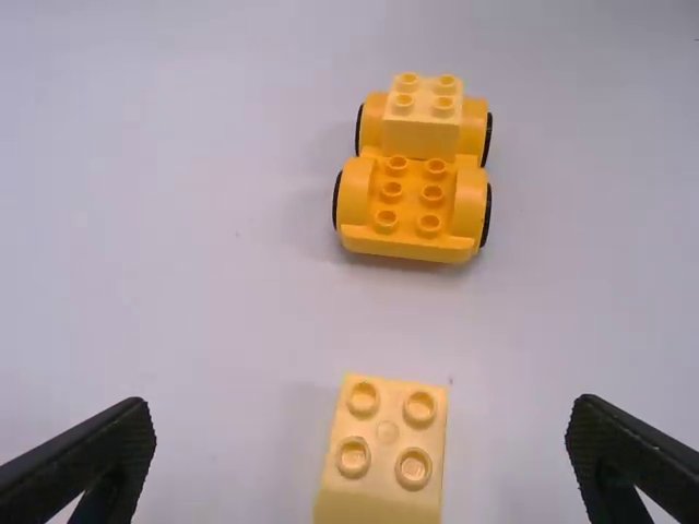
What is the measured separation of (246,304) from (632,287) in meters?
0.15

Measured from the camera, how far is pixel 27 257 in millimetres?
188

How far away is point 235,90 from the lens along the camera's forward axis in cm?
26.0

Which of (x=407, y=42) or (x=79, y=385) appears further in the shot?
(x=407, y=42)

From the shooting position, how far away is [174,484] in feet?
0.43

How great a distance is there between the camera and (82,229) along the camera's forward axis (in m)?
0.20

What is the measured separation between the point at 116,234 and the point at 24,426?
8.5 centimetres

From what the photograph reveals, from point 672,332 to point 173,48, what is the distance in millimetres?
332

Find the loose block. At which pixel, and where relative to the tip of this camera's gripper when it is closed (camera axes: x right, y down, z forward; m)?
(382,505), offset (0.006, 0.027, 0.013)

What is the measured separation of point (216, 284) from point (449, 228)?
0.10m

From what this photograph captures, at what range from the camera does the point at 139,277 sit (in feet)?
0.58

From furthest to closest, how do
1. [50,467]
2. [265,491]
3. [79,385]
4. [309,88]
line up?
[309,88] > [79,385] > [265,491] > [50,467]

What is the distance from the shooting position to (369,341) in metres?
0.16

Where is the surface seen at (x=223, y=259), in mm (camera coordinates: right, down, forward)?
(-58, -3, 183)

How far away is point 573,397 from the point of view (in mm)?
142

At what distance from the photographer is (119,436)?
0.08 metres

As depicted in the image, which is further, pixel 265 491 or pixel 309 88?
pixel 309 88

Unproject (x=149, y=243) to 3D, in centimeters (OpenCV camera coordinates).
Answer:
(-9.4, -1.0, 18.9)
